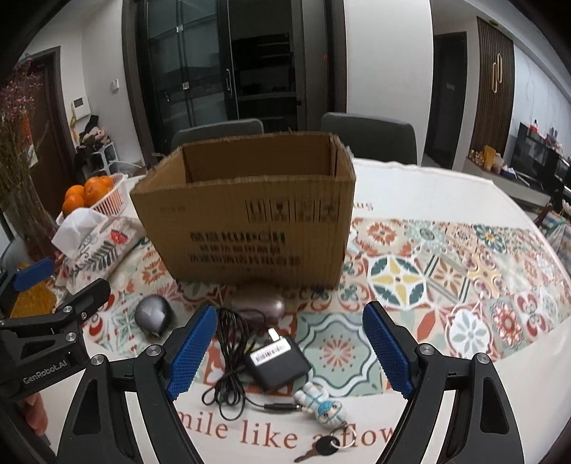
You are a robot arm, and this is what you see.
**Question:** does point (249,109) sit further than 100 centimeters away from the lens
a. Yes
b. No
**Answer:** a.

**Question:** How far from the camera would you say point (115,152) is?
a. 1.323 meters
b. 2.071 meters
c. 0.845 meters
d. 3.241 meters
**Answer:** a.

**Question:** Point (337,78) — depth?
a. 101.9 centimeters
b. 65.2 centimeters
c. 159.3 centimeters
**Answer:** a.

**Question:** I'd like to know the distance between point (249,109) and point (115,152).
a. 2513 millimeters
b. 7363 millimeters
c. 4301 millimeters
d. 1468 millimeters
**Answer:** d.

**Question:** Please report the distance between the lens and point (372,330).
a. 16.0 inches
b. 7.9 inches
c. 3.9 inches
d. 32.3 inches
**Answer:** c.

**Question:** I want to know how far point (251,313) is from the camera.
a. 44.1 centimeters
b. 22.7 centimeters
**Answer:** b.

